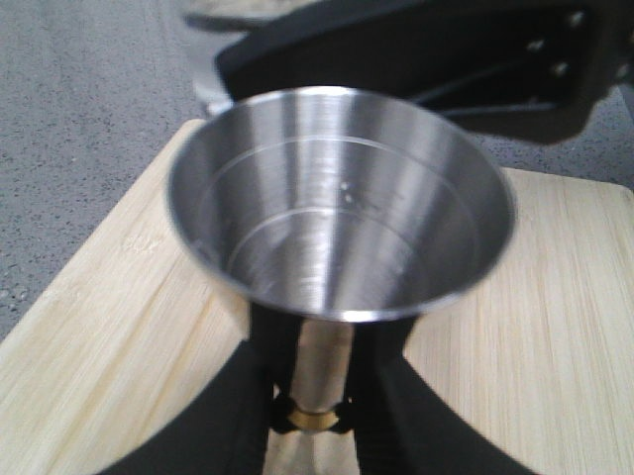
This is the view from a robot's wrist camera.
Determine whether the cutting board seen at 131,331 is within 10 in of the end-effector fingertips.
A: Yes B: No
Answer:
A: Yes
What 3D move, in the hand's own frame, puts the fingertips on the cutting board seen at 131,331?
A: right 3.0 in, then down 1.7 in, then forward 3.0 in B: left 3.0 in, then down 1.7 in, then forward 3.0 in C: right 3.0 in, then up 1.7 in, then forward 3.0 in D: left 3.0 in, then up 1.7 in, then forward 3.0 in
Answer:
B: left 3.0 in, then down 1.7 in, then forward 3.0 in
